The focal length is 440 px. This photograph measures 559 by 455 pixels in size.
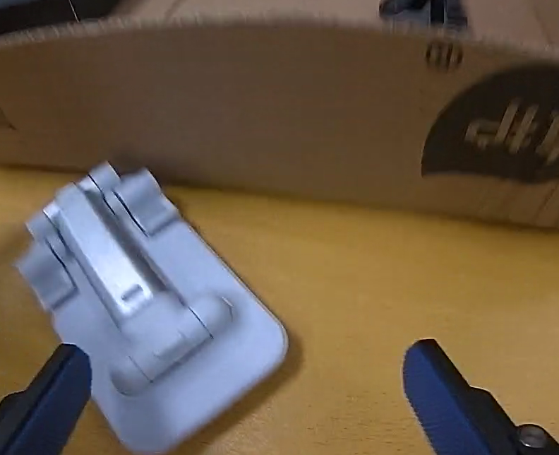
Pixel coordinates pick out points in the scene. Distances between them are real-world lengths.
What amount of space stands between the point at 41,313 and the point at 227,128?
0.345 ft

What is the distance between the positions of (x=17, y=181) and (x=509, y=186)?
227 millimetres

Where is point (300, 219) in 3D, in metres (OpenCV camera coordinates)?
(0.008, -0.003, 0.171)

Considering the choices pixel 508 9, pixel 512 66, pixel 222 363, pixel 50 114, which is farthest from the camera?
pixel 508 9

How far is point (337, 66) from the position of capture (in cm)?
11.1

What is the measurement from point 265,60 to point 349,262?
0.261ft

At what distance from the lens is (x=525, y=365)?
0.130 meters

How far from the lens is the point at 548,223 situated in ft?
0.500

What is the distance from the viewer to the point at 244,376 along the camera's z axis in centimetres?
12.0

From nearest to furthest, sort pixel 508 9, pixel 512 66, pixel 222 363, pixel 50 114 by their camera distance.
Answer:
1. pixel 512 66
2. pixel 222 363
3. pixel 50 114
4. pixel 508 9

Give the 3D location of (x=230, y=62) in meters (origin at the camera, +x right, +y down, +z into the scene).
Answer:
(-0.013, -0.047, 0.116)

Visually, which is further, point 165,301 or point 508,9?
point 508,9

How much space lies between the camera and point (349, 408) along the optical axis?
0.129 meters

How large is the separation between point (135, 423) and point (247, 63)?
0.110 meters

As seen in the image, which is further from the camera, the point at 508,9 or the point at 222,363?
the point at 508,9

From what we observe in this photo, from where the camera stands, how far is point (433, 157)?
0.136 m

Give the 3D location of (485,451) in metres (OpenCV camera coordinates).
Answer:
(0.039, 0.041, 0.066)

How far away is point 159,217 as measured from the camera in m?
0.156

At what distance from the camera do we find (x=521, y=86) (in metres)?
0.100

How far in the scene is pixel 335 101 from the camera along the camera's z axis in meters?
0.123

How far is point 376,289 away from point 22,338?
13.9 centimetres

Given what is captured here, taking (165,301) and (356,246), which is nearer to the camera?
(165,301)
